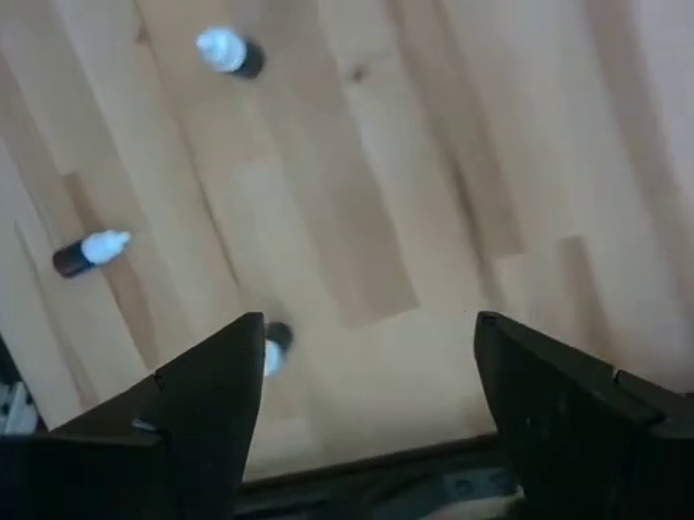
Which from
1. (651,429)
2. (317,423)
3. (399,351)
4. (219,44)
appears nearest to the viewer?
(651,429)

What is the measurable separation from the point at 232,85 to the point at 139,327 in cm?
15.8

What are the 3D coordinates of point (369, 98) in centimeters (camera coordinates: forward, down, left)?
(23.5, -8.1, -1.1)

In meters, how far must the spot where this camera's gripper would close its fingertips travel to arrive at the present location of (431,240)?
0.145

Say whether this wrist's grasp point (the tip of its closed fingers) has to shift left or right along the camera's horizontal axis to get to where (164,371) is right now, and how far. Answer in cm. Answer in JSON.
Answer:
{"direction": "left", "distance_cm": 3.8}

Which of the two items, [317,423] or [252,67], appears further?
[317,423]

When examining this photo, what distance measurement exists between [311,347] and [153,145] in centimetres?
14.6

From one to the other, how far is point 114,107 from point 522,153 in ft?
0.724

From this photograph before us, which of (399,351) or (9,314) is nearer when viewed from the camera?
(399,351)

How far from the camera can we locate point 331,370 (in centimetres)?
27.5

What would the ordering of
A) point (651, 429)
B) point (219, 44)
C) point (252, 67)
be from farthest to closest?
point (252, 67)
point (219, 44)
point (651, 429)

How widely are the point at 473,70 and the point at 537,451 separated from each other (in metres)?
0.190

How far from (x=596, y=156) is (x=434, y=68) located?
87 mm

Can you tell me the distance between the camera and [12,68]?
0.265 meters

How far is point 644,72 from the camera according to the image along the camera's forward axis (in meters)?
0.212

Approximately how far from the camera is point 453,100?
22.9 centimetres

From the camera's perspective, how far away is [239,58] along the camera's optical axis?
0.215m

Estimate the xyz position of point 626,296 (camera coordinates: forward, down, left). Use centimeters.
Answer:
(23.6, 1.8, -13.9)

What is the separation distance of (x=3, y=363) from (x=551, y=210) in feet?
1.192

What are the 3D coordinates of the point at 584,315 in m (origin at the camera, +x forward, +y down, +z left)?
(0.242, 0.028, -0.121)

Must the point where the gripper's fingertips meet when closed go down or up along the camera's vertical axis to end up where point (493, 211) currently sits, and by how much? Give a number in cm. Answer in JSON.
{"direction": "up", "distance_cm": 4.2}

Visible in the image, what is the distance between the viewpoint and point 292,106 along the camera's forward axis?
243 mm

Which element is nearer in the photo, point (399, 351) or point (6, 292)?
point (399, 351)

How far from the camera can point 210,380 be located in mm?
72

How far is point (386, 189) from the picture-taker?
24.5cm

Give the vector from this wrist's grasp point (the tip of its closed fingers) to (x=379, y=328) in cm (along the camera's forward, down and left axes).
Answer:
(15.4, 2.0, -1.0)

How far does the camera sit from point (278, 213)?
0.258m
